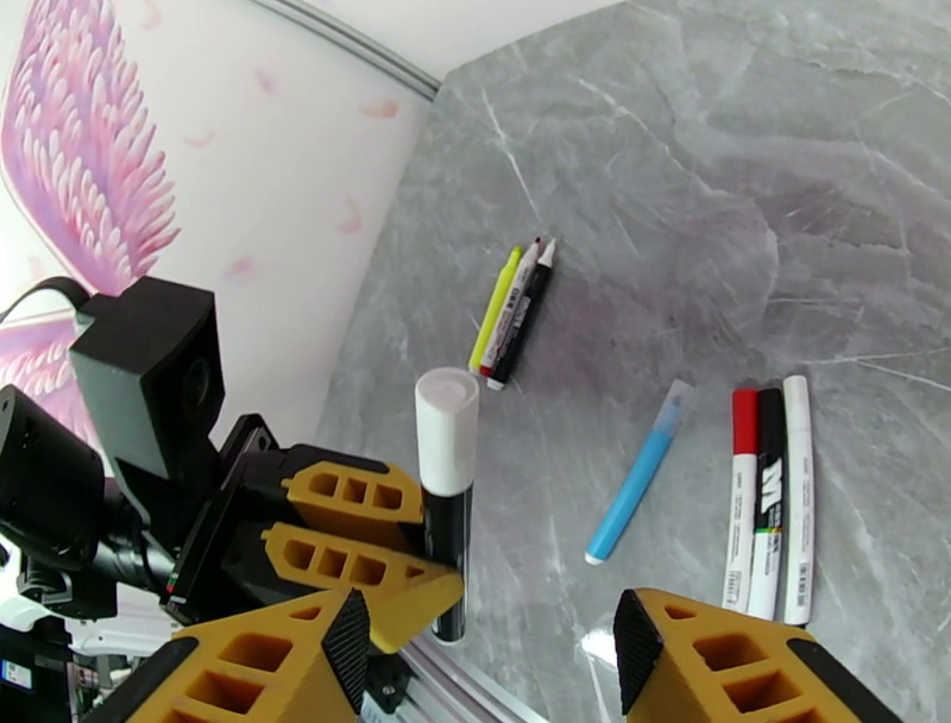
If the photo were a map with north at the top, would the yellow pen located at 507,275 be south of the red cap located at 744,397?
no
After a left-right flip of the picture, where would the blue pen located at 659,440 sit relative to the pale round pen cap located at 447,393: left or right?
left
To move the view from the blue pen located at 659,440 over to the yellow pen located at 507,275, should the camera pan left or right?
left
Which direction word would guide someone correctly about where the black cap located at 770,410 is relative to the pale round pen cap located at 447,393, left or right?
right
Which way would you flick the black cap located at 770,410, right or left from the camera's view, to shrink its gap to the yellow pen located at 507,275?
left
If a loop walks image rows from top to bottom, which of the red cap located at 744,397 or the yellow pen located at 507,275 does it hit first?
the yellow pen
